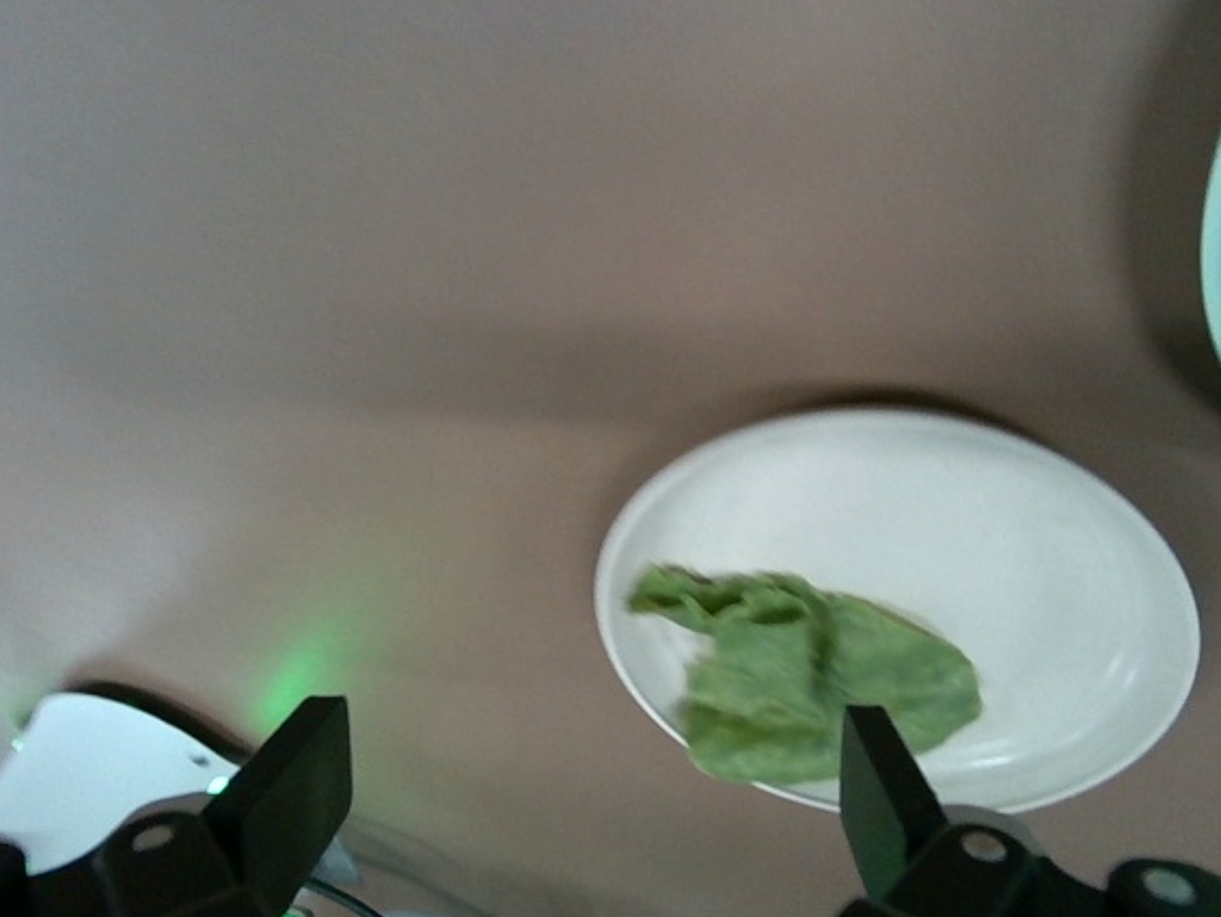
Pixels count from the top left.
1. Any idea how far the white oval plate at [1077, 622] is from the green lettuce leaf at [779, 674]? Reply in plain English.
The white oval plate at [1077, 622] and the green lettuce leaf at [779, 674] are 10.5 centimetres apart.
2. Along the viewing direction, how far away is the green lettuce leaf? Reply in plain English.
The range from the camera to the green lettuce leaf is 31.2 centimetres.
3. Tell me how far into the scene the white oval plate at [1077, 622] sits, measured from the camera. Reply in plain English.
The distance between the lens and the white oval plate at [1077, 622] is 28.5 centimetres.
